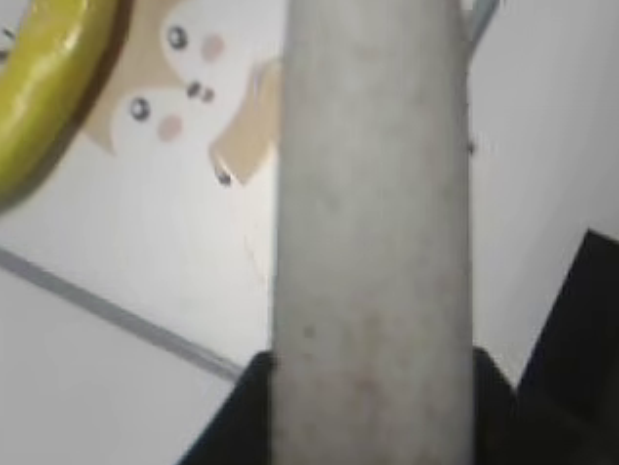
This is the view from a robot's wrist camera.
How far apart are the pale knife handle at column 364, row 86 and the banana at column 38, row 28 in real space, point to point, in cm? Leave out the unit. 38.3
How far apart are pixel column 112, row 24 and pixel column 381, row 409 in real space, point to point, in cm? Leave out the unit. 39.5
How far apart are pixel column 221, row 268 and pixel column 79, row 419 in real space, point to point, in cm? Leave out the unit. 9.5
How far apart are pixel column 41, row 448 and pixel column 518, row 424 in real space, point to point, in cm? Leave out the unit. 39.2
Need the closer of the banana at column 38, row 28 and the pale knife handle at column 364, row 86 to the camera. pale knife handle
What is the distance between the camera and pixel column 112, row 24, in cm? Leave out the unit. 44.7
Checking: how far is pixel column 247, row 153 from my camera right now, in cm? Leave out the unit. 44.3
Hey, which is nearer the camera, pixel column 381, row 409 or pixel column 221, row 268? pixel column 381, row 409
